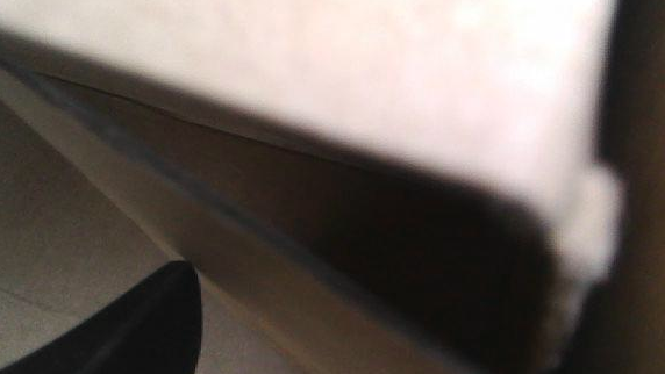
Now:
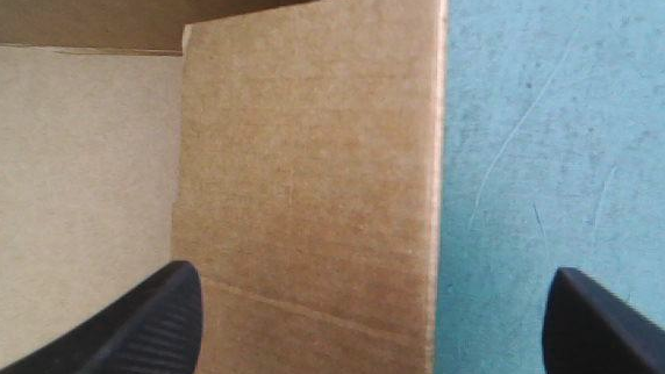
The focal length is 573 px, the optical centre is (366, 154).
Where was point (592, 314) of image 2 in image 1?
on the gripper
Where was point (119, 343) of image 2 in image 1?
on the gripper
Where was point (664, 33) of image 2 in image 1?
out of view
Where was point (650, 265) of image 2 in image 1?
out of view
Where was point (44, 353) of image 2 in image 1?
on the gripper
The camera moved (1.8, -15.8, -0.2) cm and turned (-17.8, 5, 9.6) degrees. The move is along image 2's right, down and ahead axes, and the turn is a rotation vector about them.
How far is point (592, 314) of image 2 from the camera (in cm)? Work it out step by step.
Same point in image 1: it moves with the camera, so can't triangulate
Estimated depth ~ 10.0 cm
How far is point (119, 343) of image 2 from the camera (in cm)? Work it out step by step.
Same point in image 1: it moves with the camera, so can't triangulate
Estimated depth ~ 8.7 cm
